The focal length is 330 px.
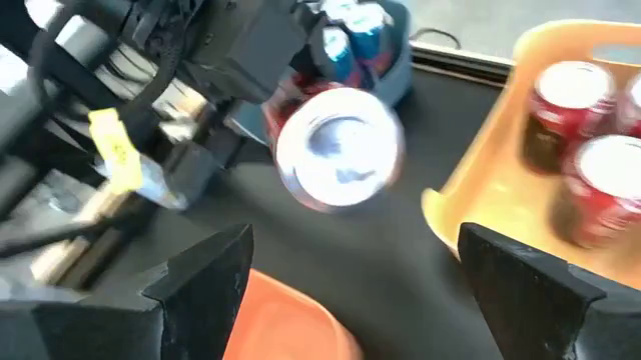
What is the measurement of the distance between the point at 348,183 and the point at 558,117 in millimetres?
249

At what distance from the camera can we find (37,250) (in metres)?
0.50

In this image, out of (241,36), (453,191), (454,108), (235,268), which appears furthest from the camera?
(454,108)

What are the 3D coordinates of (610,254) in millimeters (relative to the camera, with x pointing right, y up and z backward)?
(287, -73, -321)

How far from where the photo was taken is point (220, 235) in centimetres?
9.1

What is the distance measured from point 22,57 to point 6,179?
0.58m

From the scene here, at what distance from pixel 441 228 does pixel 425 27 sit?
1786 mm

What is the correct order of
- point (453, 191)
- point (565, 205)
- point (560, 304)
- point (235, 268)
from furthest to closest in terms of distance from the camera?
point (453, 191)
point (565, 205)
point (235, 268)
point (560, 304)

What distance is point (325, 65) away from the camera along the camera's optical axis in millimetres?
247

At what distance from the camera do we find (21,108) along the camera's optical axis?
0.73m

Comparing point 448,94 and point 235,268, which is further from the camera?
point 448,94

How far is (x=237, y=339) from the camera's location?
398mm

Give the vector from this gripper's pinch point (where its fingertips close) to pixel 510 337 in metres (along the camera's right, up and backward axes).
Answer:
(0.036, -0.020, 0.029)

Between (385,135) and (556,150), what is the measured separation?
0.885 ft

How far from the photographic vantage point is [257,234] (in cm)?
50.3

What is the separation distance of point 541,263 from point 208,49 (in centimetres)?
18.1

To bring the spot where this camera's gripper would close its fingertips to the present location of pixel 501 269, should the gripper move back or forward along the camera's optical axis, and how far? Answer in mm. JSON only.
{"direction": "back", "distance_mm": 26}

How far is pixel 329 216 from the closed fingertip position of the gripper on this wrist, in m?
0.36

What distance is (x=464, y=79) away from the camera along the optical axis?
1.615 ft

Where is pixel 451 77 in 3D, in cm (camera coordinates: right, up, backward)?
(19.9, 16.4, -50.4)

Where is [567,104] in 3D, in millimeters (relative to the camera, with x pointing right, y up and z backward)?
(219, 70, -289)

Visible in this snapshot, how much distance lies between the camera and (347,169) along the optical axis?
0.17 meters

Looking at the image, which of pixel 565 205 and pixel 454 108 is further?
pixel 454 108

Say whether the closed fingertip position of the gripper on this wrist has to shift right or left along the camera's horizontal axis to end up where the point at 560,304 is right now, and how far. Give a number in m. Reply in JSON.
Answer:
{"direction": "right", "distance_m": 0.037}

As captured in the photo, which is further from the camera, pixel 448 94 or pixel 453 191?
pixel 448 94

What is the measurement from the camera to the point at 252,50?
0.17 metres

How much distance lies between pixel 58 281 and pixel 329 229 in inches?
20.91
